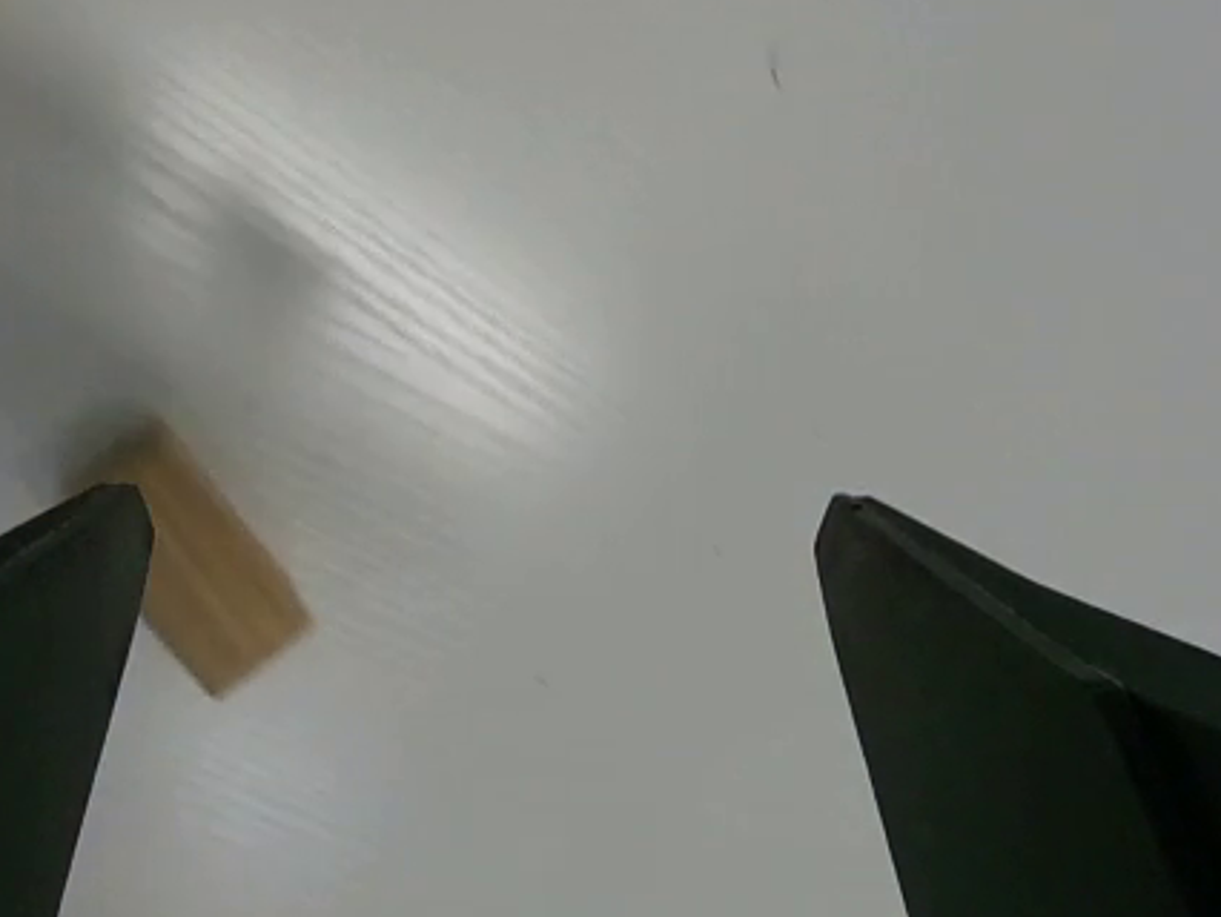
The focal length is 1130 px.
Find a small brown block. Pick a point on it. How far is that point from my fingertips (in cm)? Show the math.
Where the fingertips would meet: at (472, 522), depth ≈ 14.9 cm
Small brown block: at (222, 600), depth ≈ 27.1 cm
Forward = object depth - fingertip depth = 27.1 - 14.9 = 12.2 cm
Right of the fingertips ≈ -6.3 cm
Down from the fingertips ≈ 3.7 cm
Total distance = √(forward² + right² + down²) = √(12.2² + (-6.3)² + 3.7²) = 14.2 cm
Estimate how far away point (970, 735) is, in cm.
10.2
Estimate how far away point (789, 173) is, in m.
0.335
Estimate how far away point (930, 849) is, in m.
0.112
